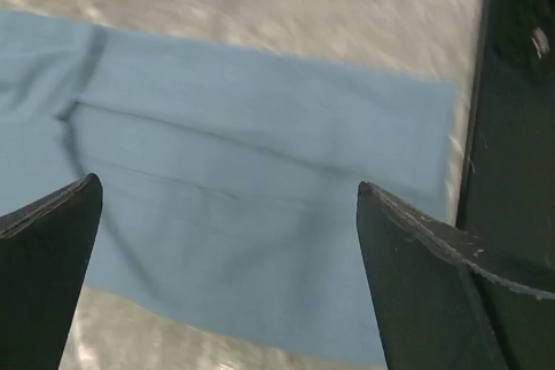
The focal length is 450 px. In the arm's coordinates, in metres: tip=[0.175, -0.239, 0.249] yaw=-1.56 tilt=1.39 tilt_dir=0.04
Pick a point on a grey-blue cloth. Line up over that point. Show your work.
Grey-blue cloth: at (229, 155)
Going straight down, the gripper lands at: (285, 305)
Error right in the picture ≈ -0.049 m
Error up in the picture ≈ 0.137 m
Picture right, in the arm's axes = (cos(yaw), sin(yaw)) = (cos(-1.56), sin(-1.56)) = (0.011, -1.000)
Picture up, in the arm's axes = (-sin(yaw), cos(yaw)) = (1.000, 0.011)
Move = error right × picture right + error up × picture up = -0.049 × (0.011, -1.000) + 0.137 × (1.000, 0.011) = (0.136, 0.051) m
Target = tip + move = (0.175, -0.239) + (0.136, 0.051) = (0.311, -0.188) m
Distance to move = √(0.136² + 0.051²) = 0.145 m
Lined up before moving (within 0.02 m)? 0.145 ≥ 0.02, so no
